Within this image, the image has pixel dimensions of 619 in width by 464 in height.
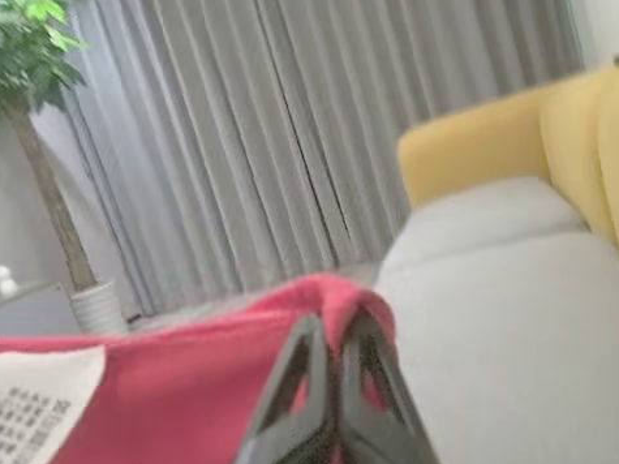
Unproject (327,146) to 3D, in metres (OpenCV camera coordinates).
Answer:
(0.108, -0.485, 3.727)

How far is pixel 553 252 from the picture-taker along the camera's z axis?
124.7 centimetres

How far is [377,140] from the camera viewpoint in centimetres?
365.1

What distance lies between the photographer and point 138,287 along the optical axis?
4.179 meters

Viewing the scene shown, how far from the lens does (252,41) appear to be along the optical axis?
147.03 inches

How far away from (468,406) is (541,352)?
150 millimetres

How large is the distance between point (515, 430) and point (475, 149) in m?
2.206

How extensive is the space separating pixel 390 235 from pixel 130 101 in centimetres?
176.6

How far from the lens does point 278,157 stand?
3.813 meters

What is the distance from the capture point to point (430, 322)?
1.002 meters

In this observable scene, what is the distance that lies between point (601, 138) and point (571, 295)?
1.671 ft

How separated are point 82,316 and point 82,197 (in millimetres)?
991

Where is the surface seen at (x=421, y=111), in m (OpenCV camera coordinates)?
(0.617, -0.657, 3.555)

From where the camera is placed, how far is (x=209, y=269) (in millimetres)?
4041

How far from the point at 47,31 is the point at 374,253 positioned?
208.0 cm

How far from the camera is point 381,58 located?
356.6 centimetres

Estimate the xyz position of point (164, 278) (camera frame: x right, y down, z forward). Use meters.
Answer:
(-0.922, 0.300, 4.126)

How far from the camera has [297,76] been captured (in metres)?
3.701
